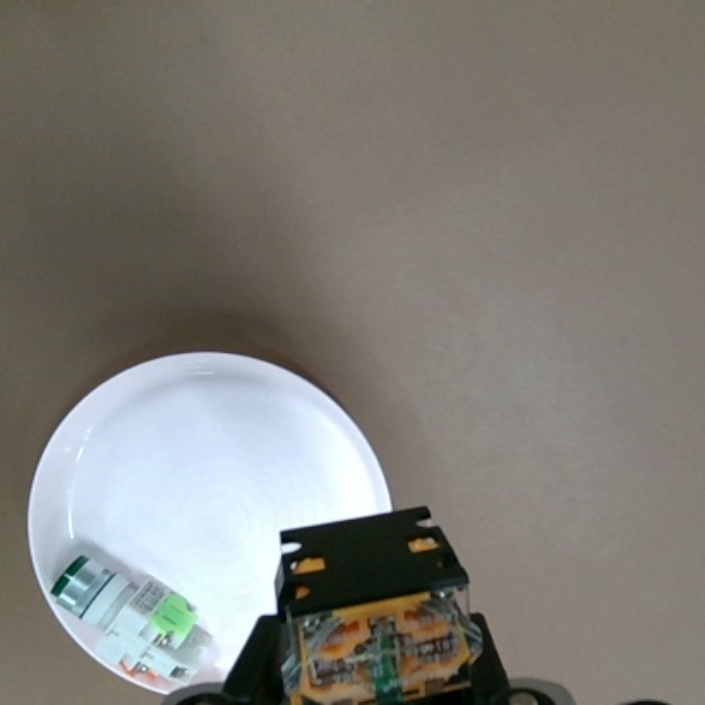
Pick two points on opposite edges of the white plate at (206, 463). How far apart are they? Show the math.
Real size ~ 17.7 cm
Opposite edges: (64, 628), (307, 382)
Apparent size = sqrt((307 - 64)**2 + (628 - 382)**2) = 346 px
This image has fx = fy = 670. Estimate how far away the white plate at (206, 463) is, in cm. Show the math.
Distance from the camera = focal length * real size / apparent size = 670 * 17.7 / 346 = 34.3 cm
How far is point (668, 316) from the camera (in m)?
0.355
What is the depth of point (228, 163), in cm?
33.3
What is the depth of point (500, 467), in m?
0.361
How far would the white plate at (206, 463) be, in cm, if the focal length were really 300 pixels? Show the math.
Distance from the camera = focal length * real size / apparent size = 300 * 17.7 / 346 = 15.3 cm
